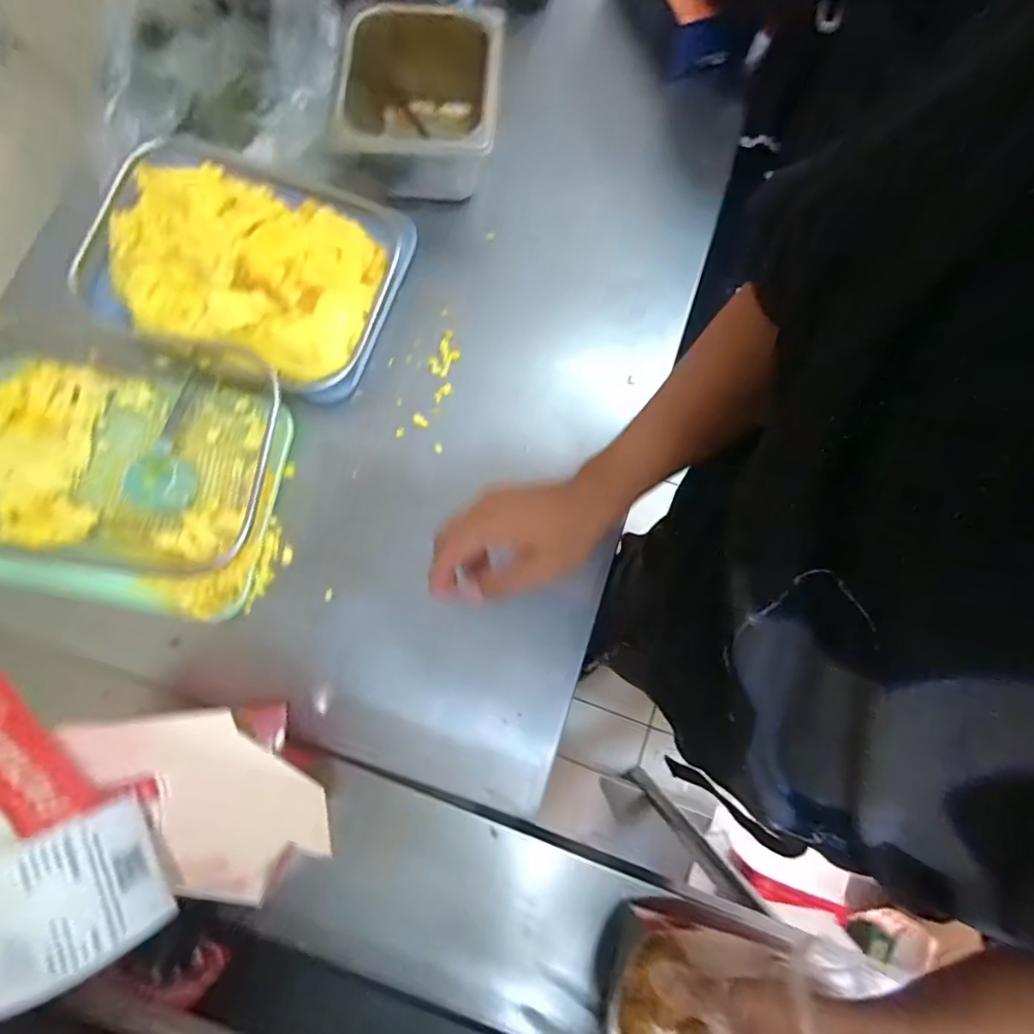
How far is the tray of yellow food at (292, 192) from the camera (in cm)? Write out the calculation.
Edges: (97, 209), (386, 318)
Real span ~ 30.8 cm
Span in the image = sqrt((386 - 97)**2 + (318 - 209)**2) = 309 px
Focal length ~ 540 px
Distance from the camera = focal length * real span / span in the image = 540 * 30.8 / 309 = 53.8 cm
